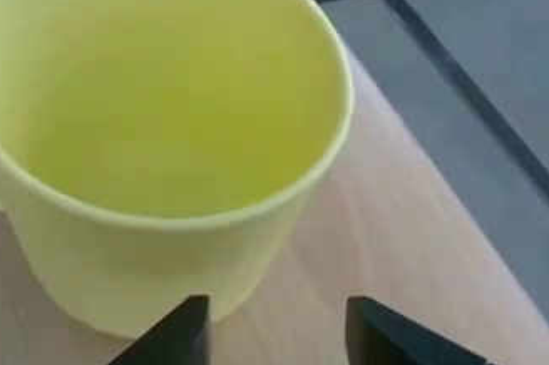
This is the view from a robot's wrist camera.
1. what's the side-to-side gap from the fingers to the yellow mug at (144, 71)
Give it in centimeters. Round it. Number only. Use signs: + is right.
-4
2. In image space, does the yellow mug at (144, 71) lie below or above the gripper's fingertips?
above
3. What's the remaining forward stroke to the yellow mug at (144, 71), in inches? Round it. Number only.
3
